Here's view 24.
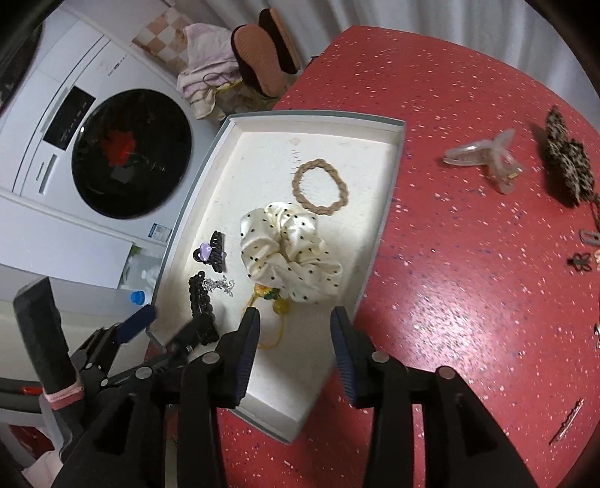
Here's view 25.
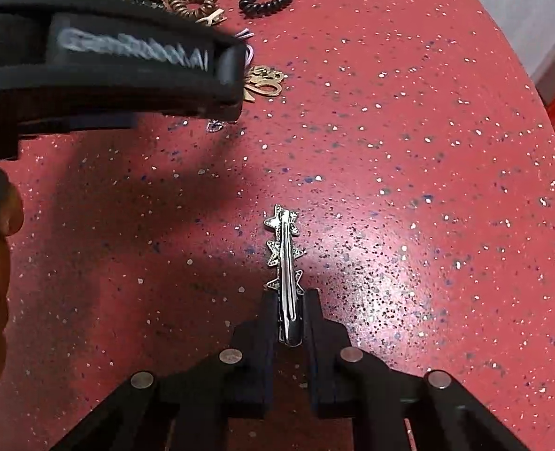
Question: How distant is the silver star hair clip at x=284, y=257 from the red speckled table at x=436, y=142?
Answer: 10.9 centimetres.

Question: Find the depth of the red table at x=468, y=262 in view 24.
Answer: 14.9 centimetres.

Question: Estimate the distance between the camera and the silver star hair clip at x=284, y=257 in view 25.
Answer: 13.1 centimetres.

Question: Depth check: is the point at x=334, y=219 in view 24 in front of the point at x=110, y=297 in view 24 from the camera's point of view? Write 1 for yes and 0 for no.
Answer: 1

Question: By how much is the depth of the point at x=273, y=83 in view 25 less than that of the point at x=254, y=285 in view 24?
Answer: 5.4 centimetres.

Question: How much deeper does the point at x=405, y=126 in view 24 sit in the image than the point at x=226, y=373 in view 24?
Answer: 8.2 centimetres.

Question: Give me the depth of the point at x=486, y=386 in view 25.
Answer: 10.5 centimetres.

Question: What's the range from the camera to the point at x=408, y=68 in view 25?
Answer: 16.0 centimetres.

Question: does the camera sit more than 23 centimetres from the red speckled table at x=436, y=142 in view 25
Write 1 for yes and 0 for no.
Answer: 0

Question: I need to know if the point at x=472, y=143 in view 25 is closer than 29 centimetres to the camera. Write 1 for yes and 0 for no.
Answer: 1

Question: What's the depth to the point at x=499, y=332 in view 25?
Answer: 11.2 centimetres.

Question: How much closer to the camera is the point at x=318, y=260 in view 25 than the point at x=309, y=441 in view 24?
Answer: 3.4 centimetres.

